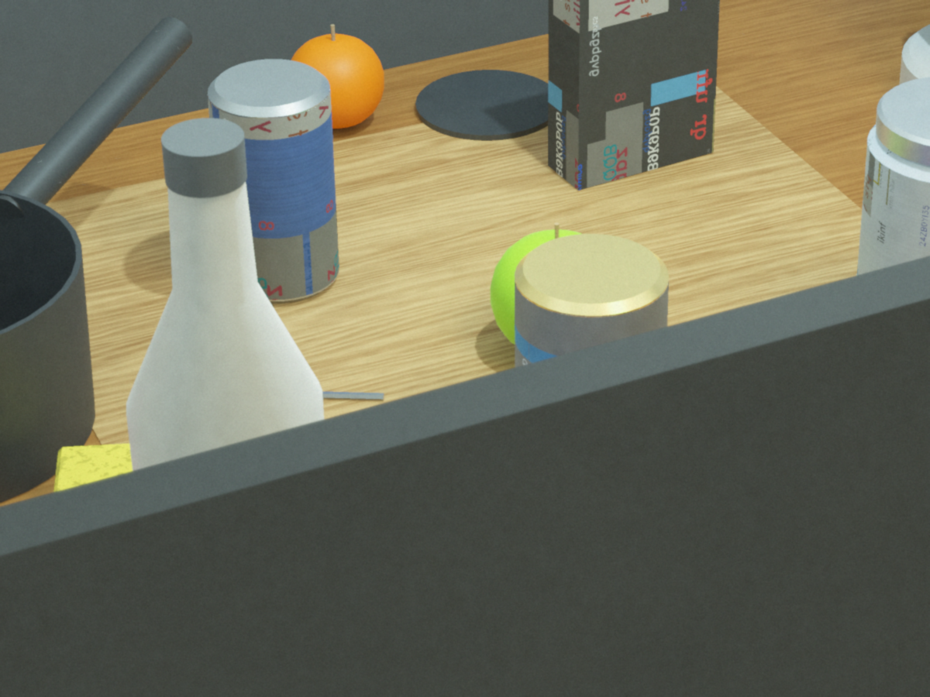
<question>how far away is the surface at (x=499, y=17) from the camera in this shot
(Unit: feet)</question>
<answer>6.4 ft</answer>
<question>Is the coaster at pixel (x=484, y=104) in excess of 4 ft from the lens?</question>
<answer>yes</answer>
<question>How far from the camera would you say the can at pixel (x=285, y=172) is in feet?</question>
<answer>4.4 ft</answer>
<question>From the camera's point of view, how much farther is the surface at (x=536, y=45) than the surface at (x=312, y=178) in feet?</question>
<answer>1.0 ft</answer>
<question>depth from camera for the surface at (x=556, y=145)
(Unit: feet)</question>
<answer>4.9 ft</answer>
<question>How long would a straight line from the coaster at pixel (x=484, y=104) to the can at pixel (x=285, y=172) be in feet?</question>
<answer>0.9 ft</answer>
